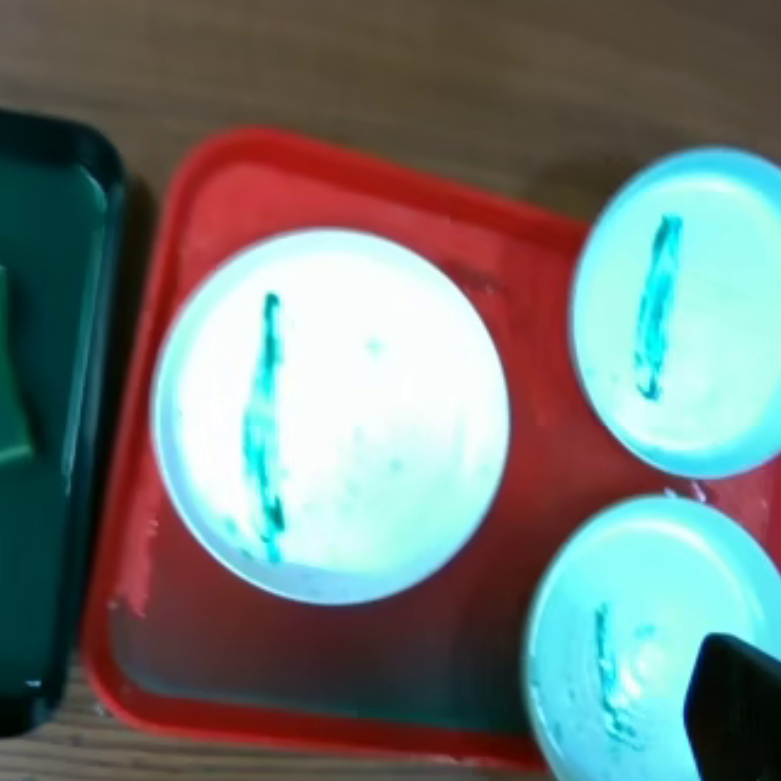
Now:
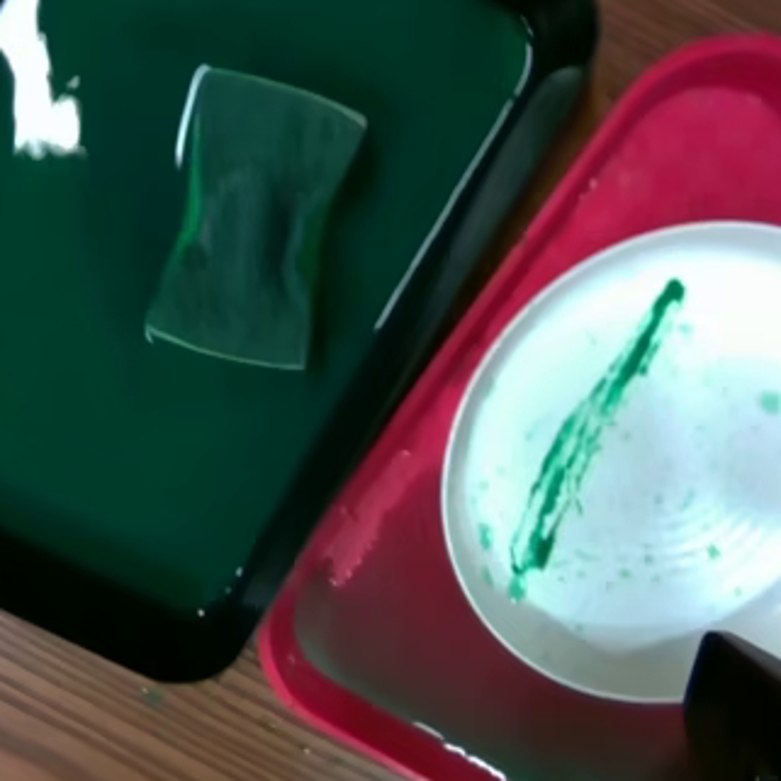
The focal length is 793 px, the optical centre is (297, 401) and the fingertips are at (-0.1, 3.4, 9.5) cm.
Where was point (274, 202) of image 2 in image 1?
out of view
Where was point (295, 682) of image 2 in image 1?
[139, 708]
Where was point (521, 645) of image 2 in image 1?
[299, 591]
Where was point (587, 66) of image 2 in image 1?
[124, 182]
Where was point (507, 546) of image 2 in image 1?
[249, 524]
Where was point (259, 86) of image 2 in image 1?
out of view
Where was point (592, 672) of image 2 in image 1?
[360, 586]
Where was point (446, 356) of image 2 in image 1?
[130, 402]
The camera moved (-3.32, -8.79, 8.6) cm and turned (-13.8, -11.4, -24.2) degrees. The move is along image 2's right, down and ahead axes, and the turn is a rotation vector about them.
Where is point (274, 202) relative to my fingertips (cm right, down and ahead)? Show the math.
Match in image 1: out of view, so can't triangulate
Depth: about 25.3 cm
Right of the camera = (x - centre x) * depth / focal length = (274 - 297) * 25.3 / 793 = -0.7 cm
Down from the camera = (y - centre y) * depth / focal length = (202 - 401) * 25.3 / 793 = -6.3 cm
From the fingertips = (right, down, depth) - fingertips = (-0.7, -6.3, 25.3) - (-0.1, 3.4, 9.5) = (-0.6, -9.7, 15.8) cm
Between the fingers? no
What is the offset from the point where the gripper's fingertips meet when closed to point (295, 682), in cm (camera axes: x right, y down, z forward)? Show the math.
Match in image 1: (139, 708)
Lens distortion: small
With the camera's turn undone = (139, 708) rotated by (13.8, 11.4, 24.2) degrees = (235, 451)
Shift in y = 451 - 682 = -231 px
Pixels from centre = 451 - 401 = 50 px
Depth = (focal length * move down - pixels from centre * move ahead) / shift = (793 * (-8.79) - 50 * 8.6) / (-231) = (-6970.47 - 430) / (-231) = -7400.47 / (-231) = 32.0 cm
Right of the camera = (x - centre x) * depth / focal length = (295 - 297) * 32.0 / 793 = -0.1 cm
Down from the camera = (y - centre y) * depth / focal length = (682 - 401) * 32.0 / 793 = 11.3 cm
From the fingertips = (right, down, depth) - fingertips = (-0.1, 11.3, 32.0) - (-0.1, 3.4, 9.5) = (0.0, 7.9, 22.5) cm
Between the fingers? no
